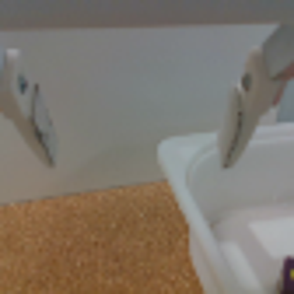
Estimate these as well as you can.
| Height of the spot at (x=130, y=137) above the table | 0.064 m. |
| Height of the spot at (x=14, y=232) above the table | 0.000 m. |
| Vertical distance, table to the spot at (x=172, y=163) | 0.097 m. |
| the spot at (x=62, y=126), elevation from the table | 0.089 m. |
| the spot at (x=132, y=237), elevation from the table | 0.000 m. |
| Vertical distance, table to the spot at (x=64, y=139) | 0.073 m. |
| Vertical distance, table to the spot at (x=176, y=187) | 0.095 m. |
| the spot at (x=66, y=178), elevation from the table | 0.021 m. |
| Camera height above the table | 0.302 m. |
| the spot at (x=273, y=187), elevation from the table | 0.026 m. |
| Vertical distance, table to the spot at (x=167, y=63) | 0.149 m. |
